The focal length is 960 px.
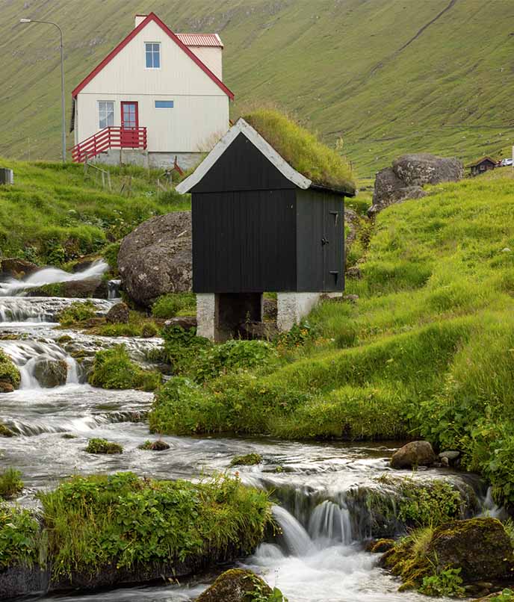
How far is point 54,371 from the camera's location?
21922mm

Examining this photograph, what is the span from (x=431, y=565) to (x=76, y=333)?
1679 centimetres

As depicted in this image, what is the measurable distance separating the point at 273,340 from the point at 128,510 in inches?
481

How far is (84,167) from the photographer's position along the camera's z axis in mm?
51031

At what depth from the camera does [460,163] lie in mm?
45219

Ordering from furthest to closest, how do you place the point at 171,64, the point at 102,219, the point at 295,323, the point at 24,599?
1. the point at 171,64
2. the point at 102,219
3. the point at 295,323
4. the point at 24,599

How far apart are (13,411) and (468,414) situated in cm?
864

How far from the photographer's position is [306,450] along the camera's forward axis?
1545 centimetres

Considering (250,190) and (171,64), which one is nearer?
(250,190)

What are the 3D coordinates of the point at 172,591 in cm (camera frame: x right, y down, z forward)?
(-94, 324, 1063)

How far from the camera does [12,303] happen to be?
96.4 feet

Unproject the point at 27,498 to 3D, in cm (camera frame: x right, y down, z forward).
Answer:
(-284, 244, 1181)

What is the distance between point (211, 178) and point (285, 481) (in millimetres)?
12501

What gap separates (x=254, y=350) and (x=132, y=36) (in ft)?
119

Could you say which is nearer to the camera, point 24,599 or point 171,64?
point 24,599

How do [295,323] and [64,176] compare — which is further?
[64,176]

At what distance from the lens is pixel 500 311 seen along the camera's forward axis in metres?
19.2

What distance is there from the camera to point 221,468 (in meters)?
13.8

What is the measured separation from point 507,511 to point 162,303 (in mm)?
17727

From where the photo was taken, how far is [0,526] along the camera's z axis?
10.6 metres

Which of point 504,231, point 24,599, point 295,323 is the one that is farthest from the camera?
point 504,231

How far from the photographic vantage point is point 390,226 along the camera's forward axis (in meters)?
33.7

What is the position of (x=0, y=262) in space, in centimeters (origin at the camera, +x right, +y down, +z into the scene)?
(-956, -143, 3556)
